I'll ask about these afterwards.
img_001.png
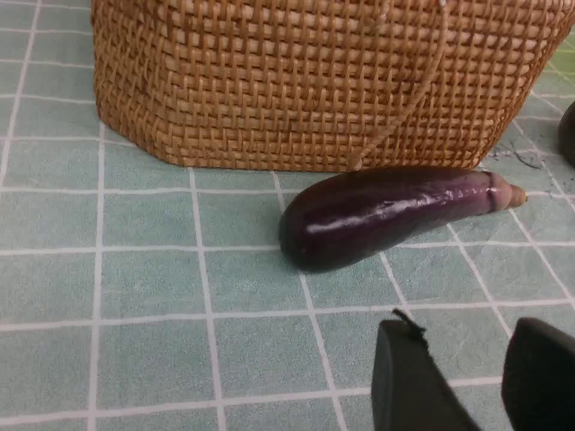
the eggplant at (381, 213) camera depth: 0.26 m
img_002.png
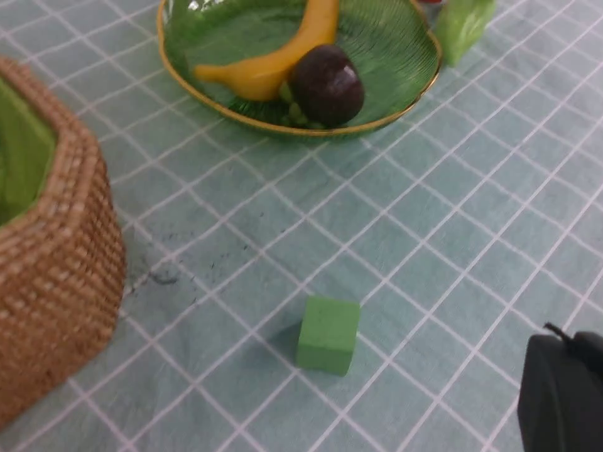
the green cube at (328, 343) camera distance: 0.35 m
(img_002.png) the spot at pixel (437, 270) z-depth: 0.44 m
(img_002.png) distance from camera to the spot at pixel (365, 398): 0.36 m
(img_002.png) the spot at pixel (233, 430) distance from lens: 0.35 m
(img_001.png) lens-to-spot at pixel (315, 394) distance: 0.22 m
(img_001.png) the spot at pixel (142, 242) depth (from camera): 0.26 m
